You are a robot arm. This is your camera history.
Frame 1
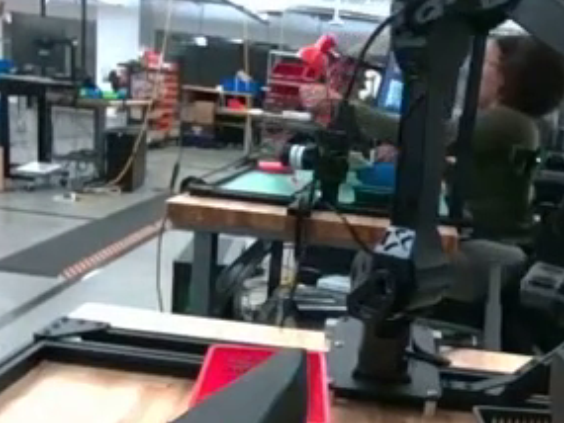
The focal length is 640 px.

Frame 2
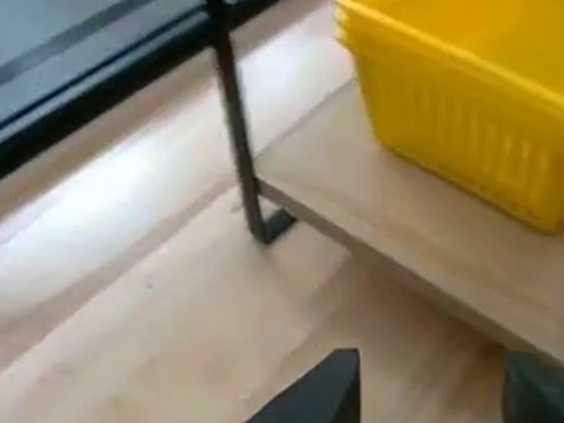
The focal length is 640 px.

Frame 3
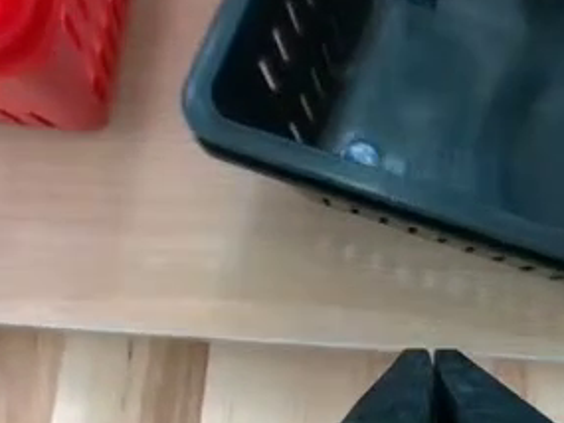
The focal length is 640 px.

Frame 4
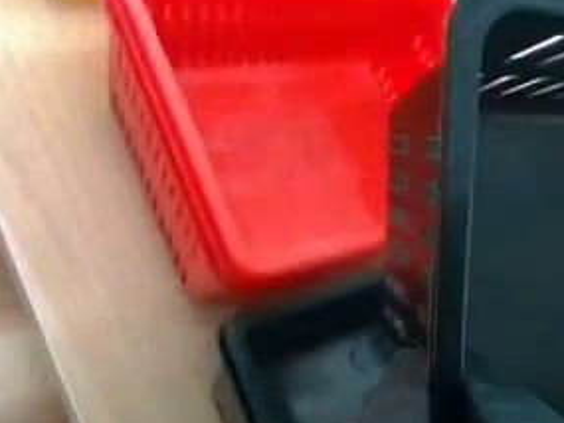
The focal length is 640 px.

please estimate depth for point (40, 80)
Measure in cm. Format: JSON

{"answer_cm": 28}

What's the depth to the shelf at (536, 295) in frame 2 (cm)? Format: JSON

{"answer_cm": 23}

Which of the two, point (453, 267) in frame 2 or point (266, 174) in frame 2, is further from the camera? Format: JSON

{"answer": "point (266, 174) in frame 2"}

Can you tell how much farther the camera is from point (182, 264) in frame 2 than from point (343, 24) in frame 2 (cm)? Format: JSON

{"answer_cm": 8}

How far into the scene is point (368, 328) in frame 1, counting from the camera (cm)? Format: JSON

{"answer_cm": 68}

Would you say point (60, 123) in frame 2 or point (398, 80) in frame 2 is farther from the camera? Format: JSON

{"answer": "point (60, 123) in frame 2"}

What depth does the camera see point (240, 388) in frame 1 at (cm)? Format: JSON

{"answer_cm": 9}

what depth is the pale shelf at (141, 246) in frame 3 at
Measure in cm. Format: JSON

{"answer_cm": 20}

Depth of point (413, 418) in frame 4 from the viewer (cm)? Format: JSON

{"answer_cm": 7}

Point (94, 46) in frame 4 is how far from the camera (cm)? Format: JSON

{"answer_cm": 30}

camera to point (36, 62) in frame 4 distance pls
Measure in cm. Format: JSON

{"answer_cm": 28}

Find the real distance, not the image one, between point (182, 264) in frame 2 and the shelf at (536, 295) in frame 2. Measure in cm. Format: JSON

{"answer_cm": 17}

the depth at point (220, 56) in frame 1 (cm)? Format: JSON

{"answer_cm": 531}

